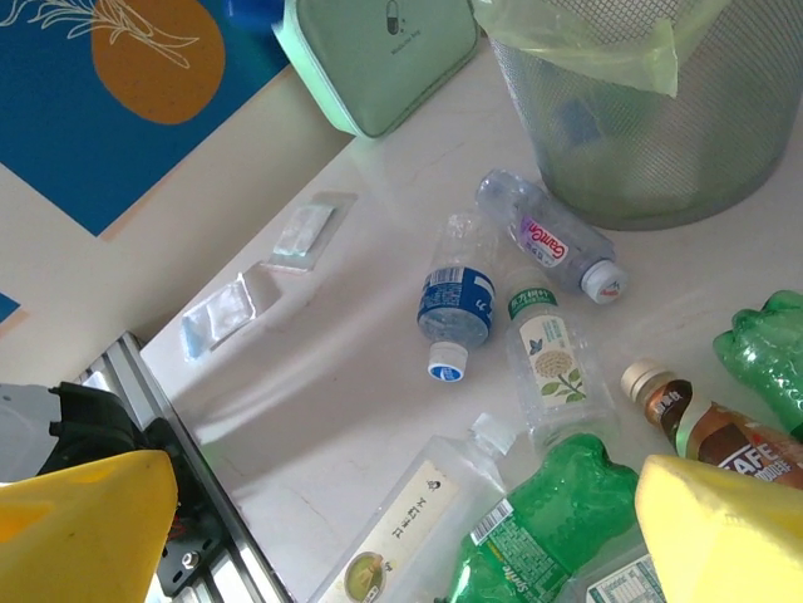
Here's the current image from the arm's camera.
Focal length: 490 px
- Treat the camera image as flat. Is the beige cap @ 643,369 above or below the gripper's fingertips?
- above
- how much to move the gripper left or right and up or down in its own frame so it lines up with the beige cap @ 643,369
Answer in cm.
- right 16.3 centimeters; down 12.0 centimeters
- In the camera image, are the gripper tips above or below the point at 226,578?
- above
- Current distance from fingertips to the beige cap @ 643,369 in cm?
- 29.3 centimeters
